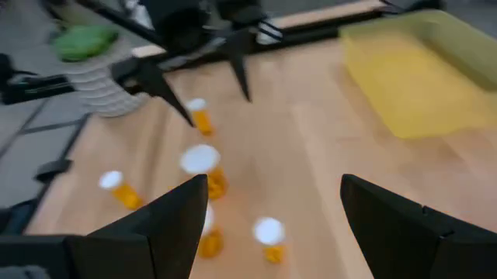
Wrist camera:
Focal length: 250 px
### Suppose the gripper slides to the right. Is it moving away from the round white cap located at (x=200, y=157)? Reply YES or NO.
YES

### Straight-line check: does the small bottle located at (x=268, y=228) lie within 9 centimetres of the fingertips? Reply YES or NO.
NO

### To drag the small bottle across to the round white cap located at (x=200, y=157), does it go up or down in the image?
up

